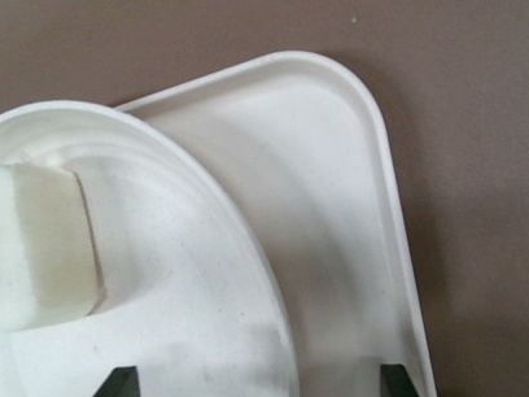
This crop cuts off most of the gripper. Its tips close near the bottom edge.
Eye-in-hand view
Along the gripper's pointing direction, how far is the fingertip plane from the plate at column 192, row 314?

0.031 m

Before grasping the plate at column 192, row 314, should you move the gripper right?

No

